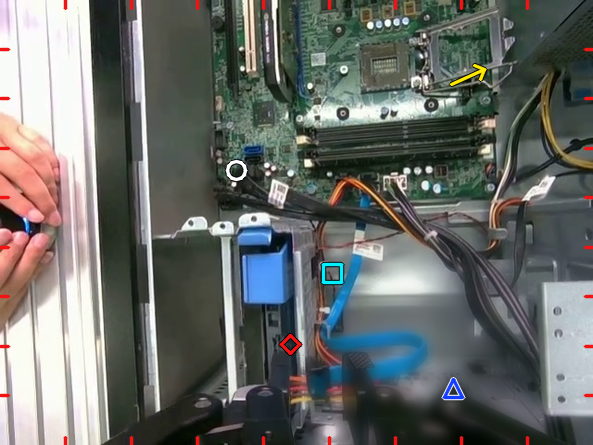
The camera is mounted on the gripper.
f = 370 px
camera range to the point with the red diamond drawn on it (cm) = 21
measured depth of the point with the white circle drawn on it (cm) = 30
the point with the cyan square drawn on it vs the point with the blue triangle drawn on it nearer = point with the blue triangle drawn on it
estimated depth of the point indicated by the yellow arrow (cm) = 29
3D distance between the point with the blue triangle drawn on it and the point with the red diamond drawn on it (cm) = 16
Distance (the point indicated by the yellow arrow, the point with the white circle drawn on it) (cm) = 21
